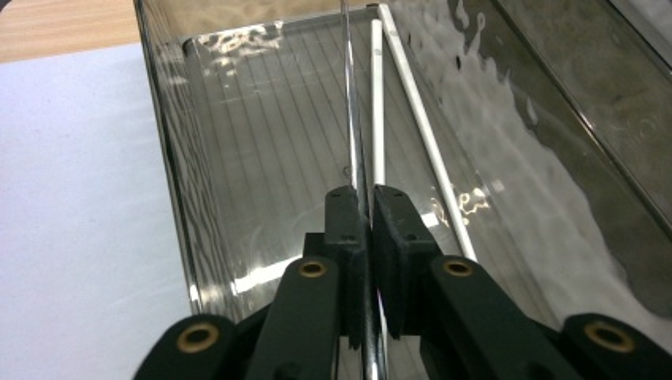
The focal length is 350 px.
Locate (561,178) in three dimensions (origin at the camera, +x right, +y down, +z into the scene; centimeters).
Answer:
(9.8, -0.5, 14.8)

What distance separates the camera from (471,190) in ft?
0.646

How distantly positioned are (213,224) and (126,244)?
0.174 ft

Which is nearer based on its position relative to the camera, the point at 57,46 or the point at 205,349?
the point at 205,349

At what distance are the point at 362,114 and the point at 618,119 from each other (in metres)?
0.132

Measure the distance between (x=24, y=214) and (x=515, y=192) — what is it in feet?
0.834

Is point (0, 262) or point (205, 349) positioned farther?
point (0, 262)

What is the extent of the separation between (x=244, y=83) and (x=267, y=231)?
10.1cm

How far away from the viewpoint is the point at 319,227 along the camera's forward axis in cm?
18.3

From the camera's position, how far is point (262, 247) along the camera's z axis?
177 millimetres

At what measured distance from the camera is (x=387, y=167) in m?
0.201

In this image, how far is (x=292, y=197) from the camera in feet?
0.623

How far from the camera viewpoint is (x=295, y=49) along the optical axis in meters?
0.233

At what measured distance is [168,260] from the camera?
0.173 metres

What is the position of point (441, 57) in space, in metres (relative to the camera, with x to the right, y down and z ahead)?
(0.063, -0.080, 0.206)

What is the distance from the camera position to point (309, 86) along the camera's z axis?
221mm

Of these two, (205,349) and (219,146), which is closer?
(205,349)

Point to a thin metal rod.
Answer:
(349, 95)
